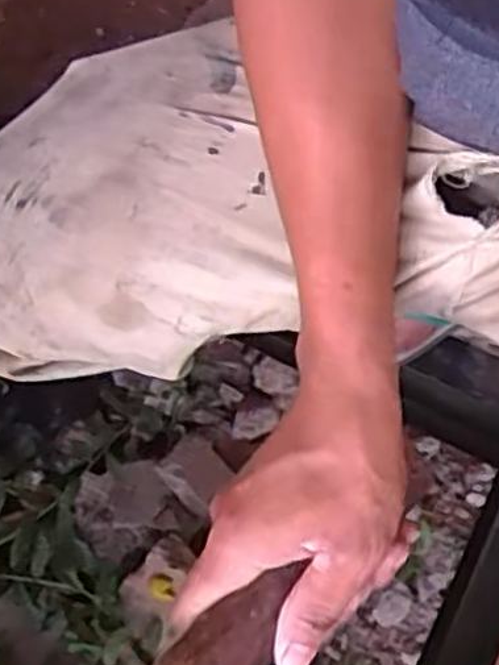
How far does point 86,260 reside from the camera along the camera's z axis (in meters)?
0.483

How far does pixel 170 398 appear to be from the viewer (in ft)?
5.300

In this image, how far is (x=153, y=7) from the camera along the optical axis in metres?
2.209

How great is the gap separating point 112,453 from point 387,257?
3.979ft

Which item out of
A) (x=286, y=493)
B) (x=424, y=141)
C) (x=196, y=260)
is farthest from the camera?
(x=196, y=260)

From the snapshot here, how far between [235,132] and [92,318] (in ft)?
0.446

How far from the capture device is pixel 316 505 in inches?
14.71

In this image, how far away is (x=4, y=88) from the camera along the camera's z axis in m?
1.877

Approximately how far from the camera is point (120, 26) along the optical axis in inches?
85.10

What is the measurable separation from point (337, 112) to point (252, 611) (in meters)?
0.229

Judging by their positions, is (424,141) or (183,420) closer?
(424,141)

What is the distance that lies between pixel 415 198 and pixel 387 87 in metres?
0.055

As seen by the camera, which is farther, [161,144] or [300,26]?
[161,144]

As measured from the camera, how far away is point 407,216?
41.5 cm

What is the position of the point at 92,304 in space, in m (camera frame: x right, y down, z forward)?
(-0.092, -0.017, 0.487)

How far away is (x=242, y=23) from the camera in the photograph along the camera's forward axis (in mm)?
400

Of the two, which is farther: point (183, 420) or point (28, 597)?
point (183, 420)

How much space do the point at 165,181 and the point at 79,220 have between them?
0.056 meters

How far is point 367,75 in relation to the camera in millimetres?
390

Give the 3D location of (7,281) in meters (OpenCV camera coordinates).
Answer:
(-0.146, -0.031, 0.498)

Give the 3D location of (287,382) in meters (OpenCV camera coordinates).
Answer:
(0.070, 0.092, 1.639)

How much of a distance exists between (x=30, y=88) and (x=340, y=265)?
1729 mm

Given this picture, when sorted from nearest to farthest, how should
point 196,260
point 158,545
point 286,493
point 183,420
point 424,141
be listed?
1. point 286,493
2. point 424,141
3. point 196,260
4. point 158,545
5. point 183,420
